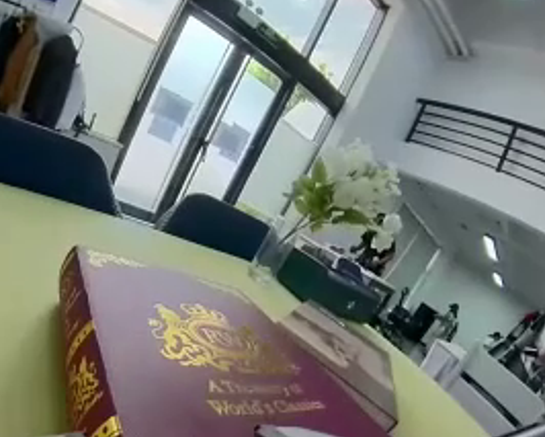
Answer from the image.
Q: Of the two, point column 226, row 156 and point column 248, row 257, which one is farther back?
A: point column 226, row 156
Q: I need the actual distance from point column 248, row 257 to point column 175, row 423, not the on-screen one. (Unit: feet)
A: 2.3
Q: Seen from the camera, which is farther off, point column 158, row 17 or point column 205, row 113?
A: point column 205, row 113
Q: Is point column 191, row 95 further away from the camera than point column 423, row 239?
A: No.
